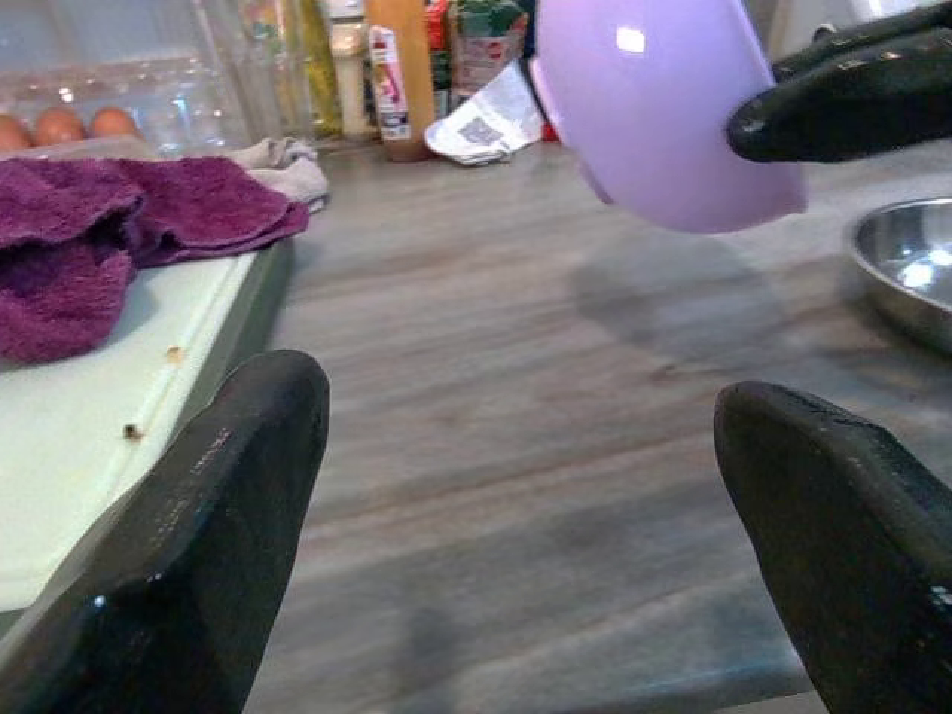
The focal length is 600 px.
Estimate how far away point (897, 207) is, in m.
0.291
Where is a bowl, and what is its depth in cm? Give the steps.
Location: (643, 81)
Endpoints: (563, 138), (771, 76)
Span in the image = √((771 − 563)² + (138 − 76)²) = 217 px
Actual span ≈ 6.8 cm
Distance from the camera = focal length × actual span / span in the image = 600 × 6.8 / 217 = 18.8 cm
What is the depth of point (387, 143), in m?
0.550
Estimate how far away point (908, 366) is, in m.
0.236
